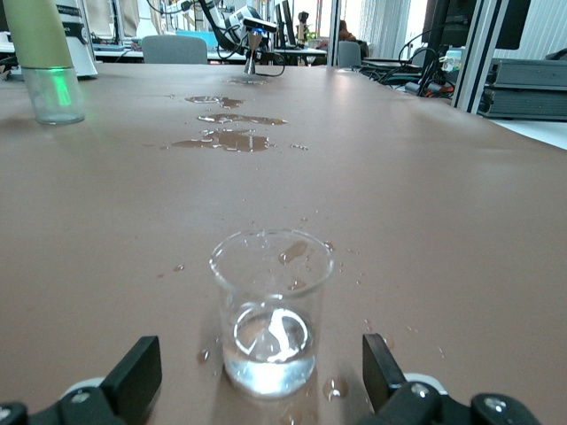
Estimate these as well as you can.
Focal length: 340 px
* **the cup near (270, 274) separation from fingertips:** 71 mm
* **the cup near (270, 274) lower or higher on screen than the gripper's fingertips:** higher
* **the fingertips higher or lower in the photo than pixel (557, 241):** lower
